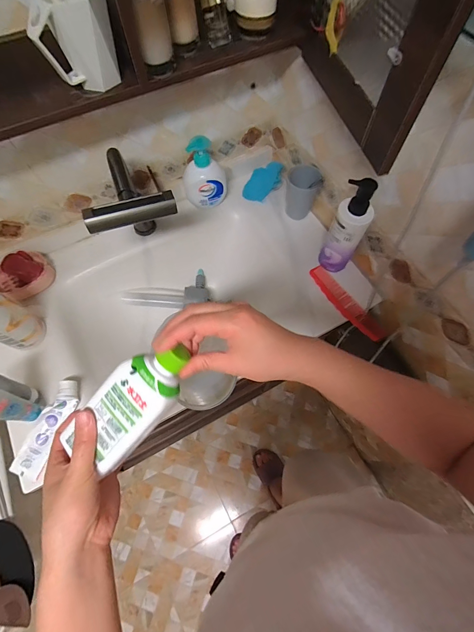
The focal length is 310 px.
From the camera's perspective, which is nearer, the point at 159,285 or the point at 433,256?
the point at 433,256

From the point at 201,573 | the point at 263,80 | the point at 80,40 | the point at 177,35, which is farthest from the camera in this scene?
the point at 201,573

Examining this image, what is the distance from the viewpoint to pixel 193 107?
25.23 inches

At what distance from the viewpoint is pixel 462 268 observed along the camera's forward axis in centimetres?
49.0

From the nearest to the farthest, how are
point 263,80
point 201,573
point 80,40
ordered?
point 80,40 → point 263,80 → point 201,573

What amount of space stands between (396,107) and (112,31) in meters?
0.397

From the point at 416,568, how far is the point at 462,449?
5.77 inches

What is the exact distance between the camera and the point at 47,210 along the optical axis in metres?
0.672

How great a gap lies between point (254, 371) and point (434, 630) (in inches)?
7.89

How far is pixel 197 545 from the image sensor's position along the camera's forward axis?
118.1 cm

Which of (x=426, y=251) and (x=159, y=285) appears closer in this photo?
(x=426, y=251)

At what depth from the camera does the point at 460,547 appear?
0.227m

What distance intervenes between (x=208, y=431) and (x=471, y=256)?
3.881 ft

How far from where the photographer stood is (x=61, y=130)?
0.552m

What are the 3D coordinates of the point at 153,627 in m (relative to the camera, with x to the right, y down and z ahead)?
(-0.299, 1.107, 1.095)

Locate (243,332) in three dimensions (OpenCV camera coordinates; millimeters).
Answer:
(5, 15, 276)

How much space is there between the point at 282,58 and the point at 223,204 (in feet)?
1.046

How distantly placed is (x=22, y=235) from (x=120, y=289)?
0.232 m

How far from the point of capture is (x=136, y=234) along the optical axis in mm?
765

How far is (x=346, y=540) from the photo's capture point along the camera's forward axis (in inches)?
11.27

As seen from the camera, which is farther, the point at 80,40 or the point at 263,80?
the point at 263,80

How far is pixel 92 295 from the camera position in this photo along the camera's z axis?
29.07 inches

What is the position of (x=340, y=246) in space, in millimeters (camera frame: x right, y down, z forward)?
(211, -142, 629)
